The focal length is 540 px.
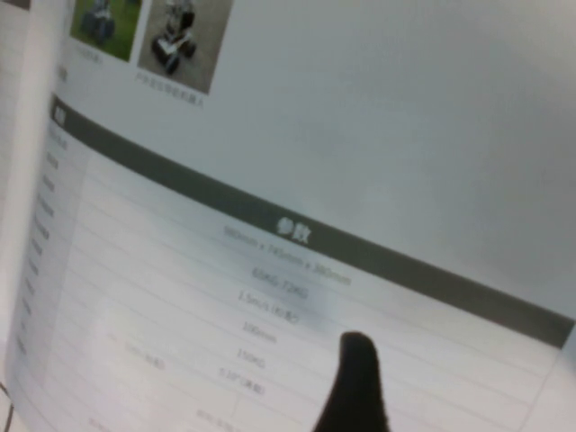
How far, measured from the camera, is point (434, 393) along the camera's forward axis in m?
0.154

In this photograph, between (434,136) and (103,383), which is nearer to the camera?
(434,136)

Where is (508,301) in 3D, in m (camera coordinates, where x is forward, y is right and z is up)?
(0.142, 0.057, -0.019)

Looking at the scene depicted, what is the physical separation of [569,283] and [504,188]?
2.8 cm

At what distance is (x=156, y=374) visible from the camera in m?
0.192

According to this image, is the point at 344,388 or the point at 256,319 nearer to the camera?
the point at 344,388

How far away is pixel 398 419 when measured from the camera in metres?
0.159

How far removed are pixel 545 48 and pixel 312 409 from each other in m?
0.118

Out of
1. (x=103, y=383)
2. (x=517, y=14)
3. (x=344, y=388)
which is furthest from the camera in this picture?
(x=103, y=383)

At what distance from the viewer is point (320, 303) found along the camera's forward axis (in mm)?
162

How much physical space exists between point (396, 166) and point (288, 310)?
54 mm

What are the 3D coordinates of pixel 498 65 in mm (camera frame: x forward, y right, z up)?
(136, 52, 40)

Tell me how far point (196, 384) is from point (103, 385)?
0.042 m

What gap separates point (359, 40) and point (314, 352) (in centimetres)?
9.1

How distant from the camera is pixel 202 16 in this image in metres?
0.164

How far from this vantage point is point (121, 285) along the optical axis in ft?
0.630

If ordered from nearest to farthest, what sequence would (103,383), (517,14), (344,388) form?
(344,388)
(517,14)
(103,383)

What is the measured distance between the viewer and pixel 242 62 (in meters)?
0.161

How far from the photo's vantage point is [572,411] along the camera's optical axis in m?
0.140

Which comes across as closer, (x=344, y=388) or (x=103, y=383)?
(x=344, y=388)

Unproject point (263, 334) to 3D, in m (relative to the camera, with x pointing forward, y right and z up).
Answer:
(0.171, -0.007, -0.033)

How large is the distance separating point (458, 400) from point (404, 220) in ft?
0.169

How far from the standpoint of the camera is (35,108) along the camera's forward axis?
0.207 meters
